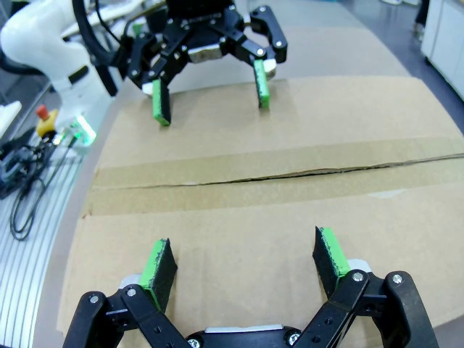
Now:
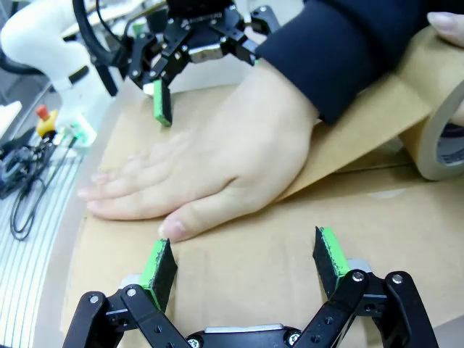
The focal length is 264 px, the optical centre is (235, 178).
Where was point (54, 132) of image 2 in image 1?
[54, 132]
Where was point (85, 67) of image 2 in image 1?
[85, 67]
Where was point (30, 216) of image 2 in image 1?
[29, 216]
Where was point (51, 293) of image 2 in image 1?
[50, 293]
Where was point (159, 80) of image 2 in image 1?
[158, 80]
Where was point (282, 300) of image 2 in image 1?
[282, 299]
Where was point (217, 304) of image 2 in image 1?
[217, 303]
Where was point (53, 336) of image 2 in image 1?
[52, 336]
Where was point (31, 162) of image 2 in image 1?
[31, 162]
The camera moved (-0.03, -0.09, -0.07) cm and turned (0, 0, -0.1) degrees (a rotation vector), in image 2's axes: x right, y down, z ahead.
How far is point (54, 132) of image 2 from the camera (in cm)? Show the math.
Match in image 1: (54, 132)
Lens distortion: too large to triangulate
Estimated depth ~ 50.9 cm
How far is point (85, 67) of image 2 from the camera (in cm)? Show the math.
Match in image 1: (85, 67)
Lens distortion: too large to triangulate
Estimated depth ~ 40.9 cm
